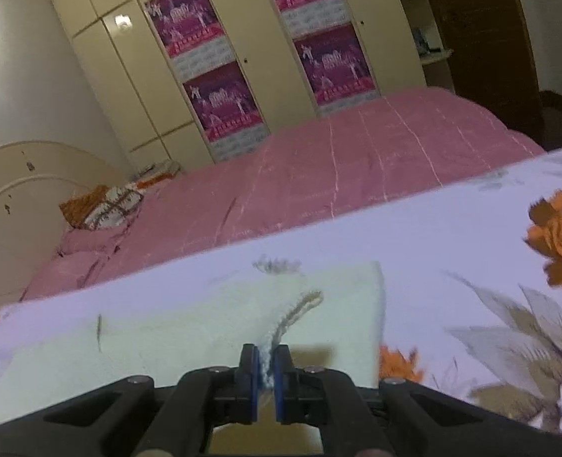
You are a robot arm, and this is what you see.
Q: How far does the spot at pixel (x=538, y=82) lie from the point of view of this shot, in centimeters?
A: 247.9 cm
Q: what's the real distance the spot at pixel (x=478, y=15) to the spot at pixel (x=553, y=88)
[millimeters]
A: 888 mm
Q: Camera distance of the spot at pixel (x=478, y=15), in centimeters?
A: 224.2 cm
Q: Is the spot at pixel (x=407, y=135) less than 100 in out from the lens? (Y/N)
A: Y
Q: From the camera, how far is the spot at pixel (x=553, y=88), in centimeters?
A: 236.9 cm
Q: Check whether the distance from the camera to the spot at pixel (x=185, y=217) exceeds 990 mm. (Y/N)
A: Y
